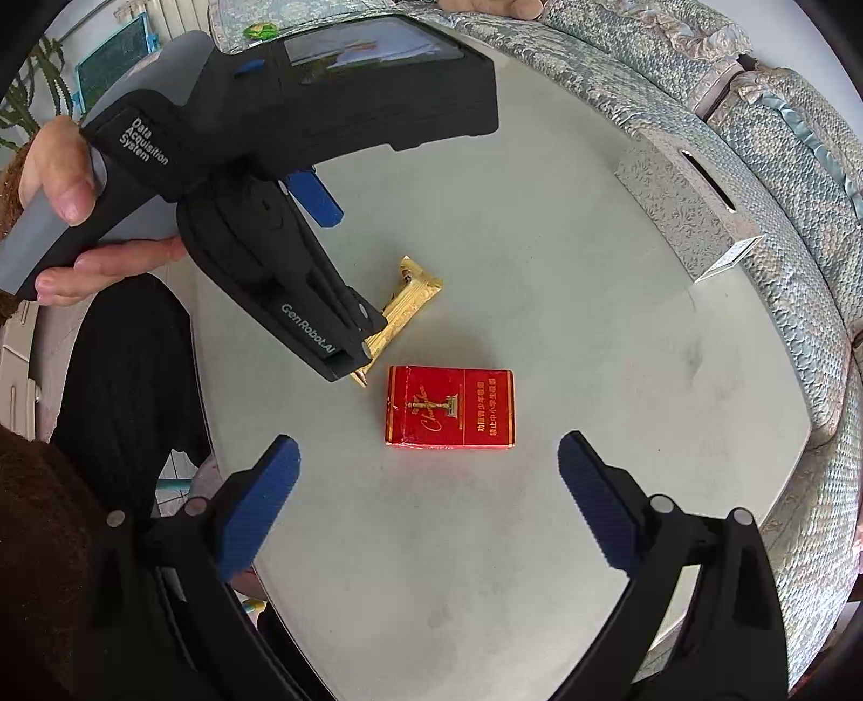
- length (the red box): 9 cm
- farthest of the red box and the yellow snack wrapper: the yellow snack wrapper
- width across the red box: 5 cm
